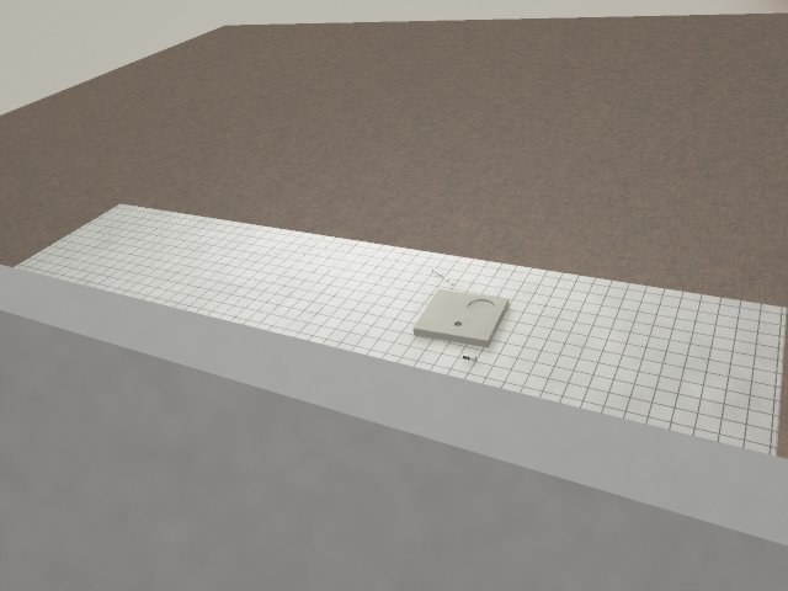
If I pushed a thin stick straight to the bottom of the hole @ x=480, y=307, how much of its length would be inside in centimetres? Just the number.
0.3
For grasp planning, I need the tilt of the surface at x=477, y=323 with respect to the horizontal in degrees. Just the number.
0
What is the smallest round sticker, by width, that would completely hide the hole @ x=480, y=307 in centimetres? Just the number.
4.0
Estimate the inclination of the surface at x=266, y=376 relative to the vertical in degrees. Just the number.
90
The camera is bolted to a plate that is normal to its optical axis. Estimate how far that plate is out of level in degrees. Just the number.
56
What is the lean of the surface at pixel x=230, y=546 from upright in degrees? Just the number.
0
